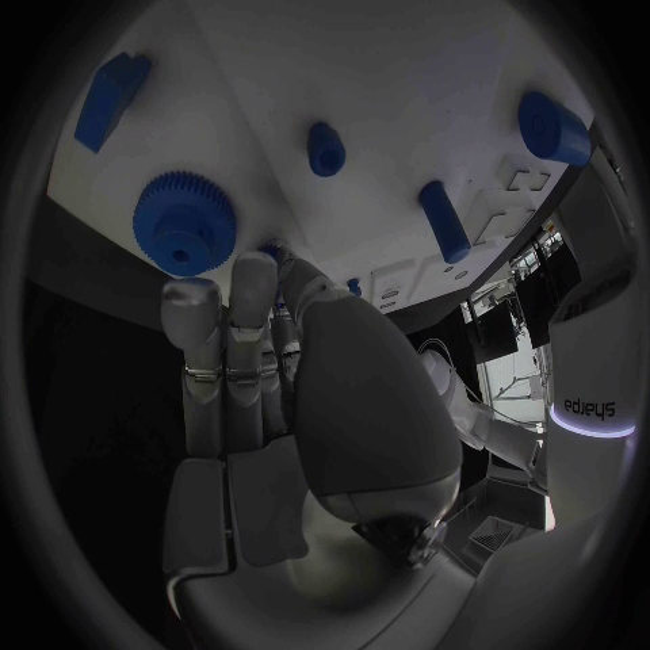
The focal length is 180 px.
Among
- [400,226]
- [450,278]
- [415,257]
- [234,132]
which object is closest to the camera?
[234,132]

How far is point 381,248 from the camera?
155 millimetres

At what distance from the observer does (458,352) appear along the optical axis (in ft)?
3.843

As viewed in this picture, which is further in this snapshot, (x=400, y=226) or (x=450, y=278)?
(x=450, y=278)

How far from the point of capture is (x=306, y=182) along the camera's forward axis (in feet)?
0.243

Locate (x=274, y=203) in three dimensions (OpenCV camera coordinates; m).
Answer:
(-0.026, -0.057, 0.096)

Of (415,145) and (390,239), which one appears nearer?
(415,145)

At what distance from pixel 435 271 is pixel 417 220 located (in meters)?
0.119

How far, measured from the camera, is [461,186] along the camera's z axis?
8.2 centimetres

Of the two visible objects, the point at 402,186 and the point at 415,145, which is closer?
the point at 415,145

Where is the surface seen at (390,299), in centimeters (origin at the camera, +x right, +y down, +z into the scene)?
(10.4, -2.9, 25.3)

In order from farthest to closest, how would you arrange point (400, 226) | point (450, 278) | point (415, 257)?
1. point (450, 278)
2. point (415, 257)
3. point (400, 226)

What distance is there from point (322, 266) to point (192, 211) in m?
0.112

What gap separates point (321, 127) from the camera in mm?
52

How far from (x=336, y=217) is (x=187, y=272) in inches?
3.80

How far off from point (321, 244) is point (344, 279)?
0.261 ft

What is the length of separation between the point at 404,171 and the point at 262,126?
0.227ft

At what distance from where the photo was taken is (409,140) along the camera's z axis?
60 millimetres

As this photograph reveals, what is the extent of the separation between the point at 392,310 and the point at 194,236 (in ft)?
1.044

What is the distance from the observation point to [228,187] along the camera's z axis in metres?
0.078

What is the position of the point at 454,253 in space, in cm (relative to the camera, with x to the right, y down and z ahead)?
(6.9, -2.9, 7.5)

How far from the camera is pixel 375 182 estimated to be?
8.0 cm

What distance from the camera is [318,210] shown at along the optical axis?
9.1 cm
